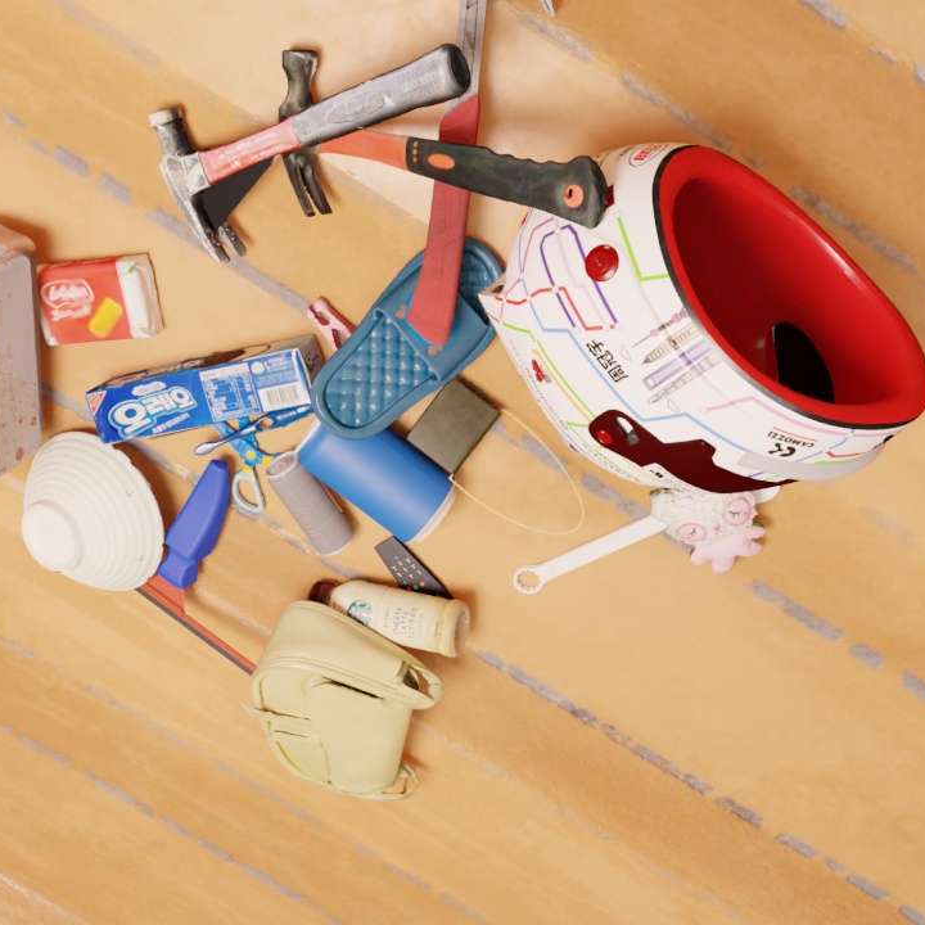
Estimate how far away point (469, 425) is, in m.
1.079
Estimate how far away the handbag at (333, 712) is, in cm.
120.3
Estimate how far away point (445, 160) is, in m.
0.895
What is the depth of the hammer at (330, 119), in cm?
94.5
